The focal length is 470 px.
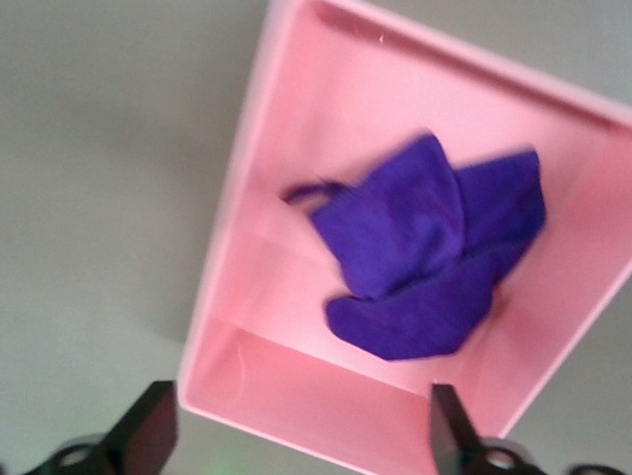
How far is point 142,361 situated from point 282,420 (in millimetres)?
194

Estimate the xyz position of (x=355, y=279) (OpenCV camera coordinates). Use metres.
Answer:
(0.033, 0.034, 0.379)

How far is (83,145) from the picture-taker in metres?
0.402

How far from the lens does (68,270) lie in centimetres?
46.8

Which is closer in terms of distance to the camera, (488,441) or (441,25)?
(488,441)

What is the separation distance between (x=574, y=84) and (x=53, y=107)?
0.406 meters

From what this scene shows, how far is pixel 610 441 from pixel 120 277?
51.2 centimetres

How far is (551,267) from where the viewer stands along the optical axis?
35.4 centimetres

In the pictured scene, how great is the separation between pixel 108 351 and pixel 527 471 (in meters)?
0.492

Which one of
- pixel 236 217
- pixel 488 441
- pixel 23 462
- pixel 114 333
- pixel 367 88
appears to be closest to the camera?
pixel 488 441

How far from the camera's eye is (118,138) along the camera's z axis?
0.394m

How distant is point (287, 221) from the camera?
0.403m

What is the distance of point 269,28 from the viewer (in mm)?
336

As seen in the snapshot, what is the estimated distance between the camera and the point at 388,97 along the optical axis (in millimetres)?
343

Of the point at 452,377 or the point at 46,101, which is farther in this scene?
the point at 452,377

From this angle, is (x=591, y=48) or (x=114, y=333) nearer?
(x=591, y=48)

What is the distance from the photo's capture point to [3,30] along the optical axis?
36.8 centimetres

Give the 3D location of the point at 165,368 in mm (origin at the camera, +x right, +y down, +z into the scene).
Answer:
(-160, 139, 507)

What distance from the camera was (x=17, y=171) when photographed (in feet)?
1.394

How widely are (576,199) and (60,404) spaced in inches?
23.08

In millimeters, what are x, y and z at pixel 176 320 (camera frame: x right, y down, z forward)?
(-139, 82, 475)

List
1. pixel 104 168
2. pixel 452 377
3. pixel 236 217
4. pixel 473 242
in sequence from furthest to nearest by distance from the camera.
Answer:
pixel 452 377 → pixel 104 168 → pixel 473 242 → pixel 236 217

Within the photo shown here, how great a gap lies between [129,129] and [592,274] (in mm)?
369
